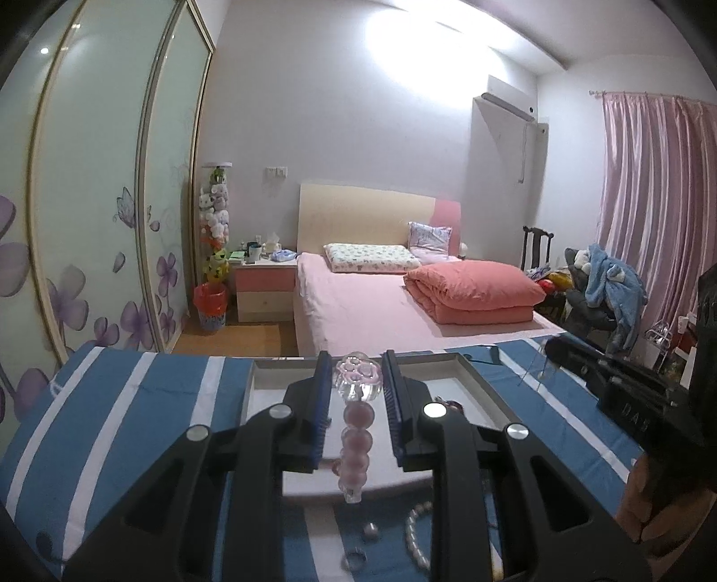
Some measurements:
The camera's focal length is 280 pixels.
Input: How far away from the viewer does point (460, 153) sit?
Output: 226.8 centimeters
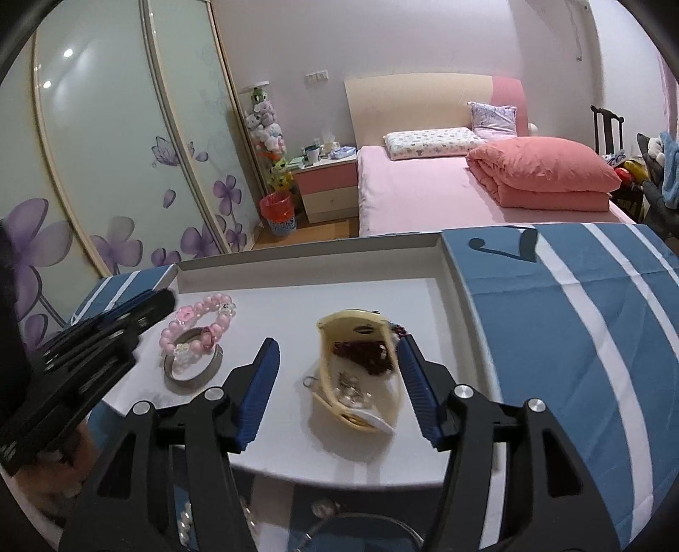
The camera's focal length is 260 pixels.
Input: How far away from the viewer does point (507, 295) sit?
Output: 20.0 centimeters
